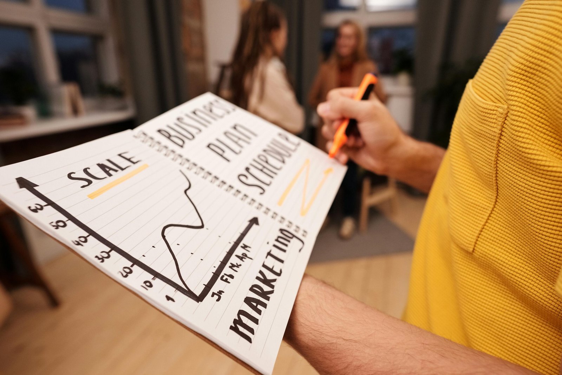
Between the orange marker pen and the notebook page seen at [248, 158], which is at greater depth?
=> the orange marker pen
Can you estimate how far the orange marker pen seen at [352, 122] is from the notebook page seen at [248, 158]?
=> ~18.7 cm
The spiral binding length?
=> ~21.9 cm
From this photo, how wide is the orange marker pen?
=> ~1.5 cm
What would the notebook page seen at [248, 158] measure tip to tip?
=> ~24.0 cm
